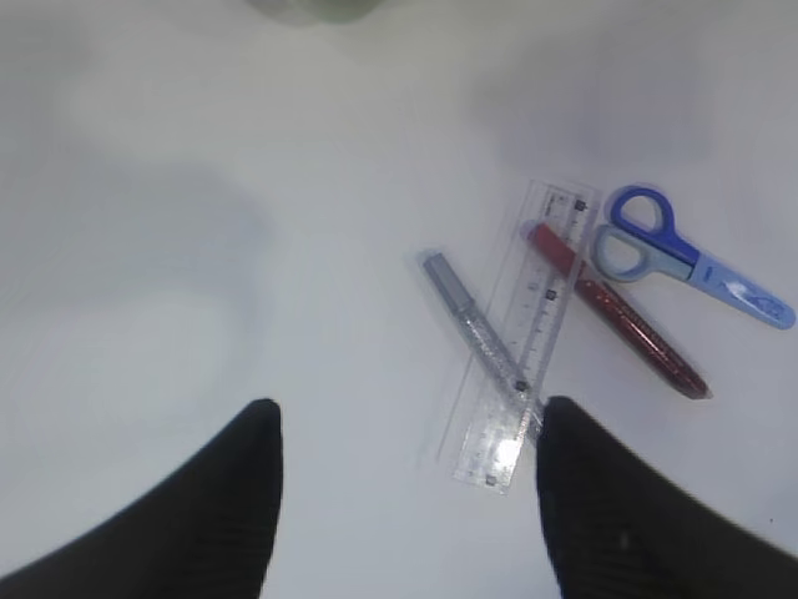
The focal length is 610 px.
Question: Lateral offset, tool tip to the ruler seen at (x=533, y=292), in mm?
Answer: 68 mm to the right, roughly.

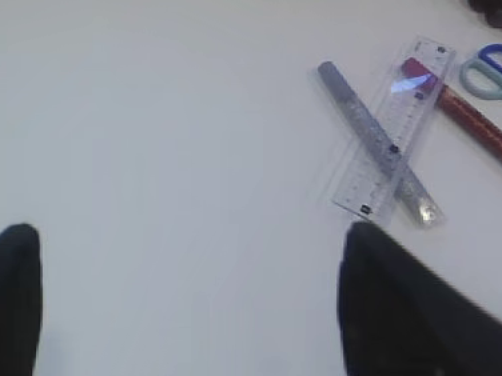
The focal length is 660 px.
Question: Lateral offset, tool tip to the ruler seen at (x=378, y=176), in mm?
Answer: 122 mm to the right, roughly.

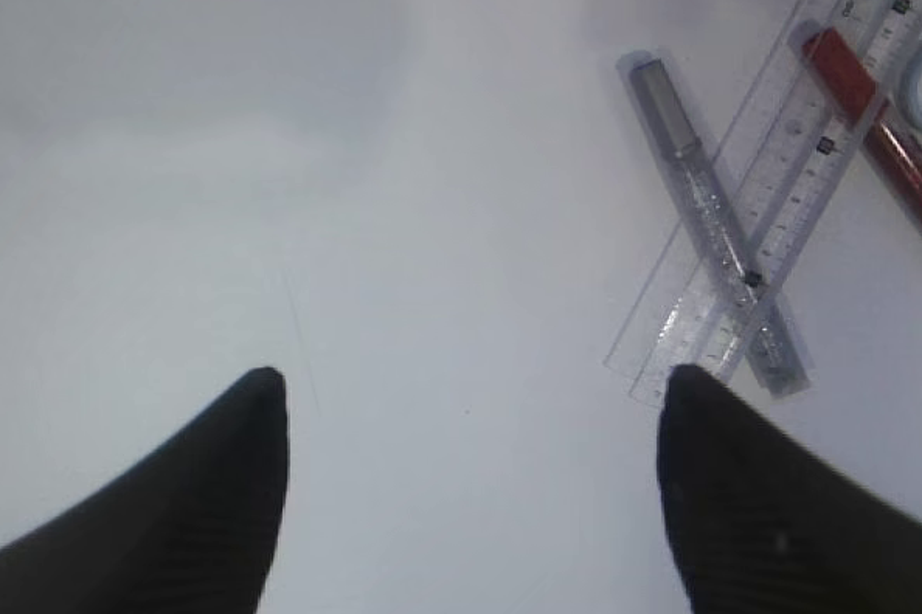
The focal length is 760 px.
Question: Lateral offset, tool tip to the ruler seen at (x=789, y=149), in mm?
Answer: 110 mm to the right, roughly.

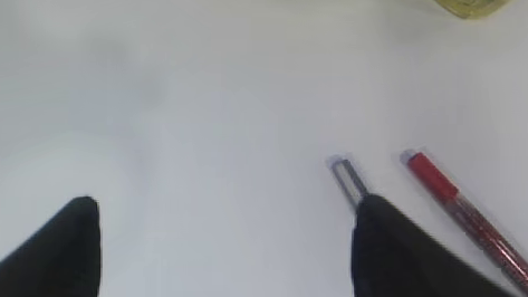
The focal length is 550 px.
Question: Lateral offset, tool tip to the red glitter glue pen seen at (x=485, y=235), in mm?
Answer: 165 mm to the right, roughly.

